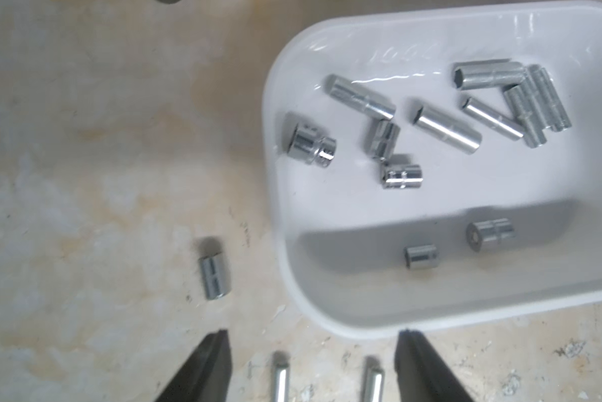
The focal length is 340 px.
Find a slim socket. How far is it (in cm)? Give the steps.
Pixel: (433, 122)
Edge pixels: (416, 113), (479, 145)
Apparent size = √((479 − 416)² + (145 − 113)²) = 71 px
True size ≈ 5.2 cm
Distance = focal length × true size / apparent size = 340 × 5.2 / 71 = 24.9 cm
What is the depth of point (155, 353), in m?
0.226
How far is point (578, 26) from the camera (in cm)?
21.8
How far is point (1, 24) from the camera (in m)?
0.238
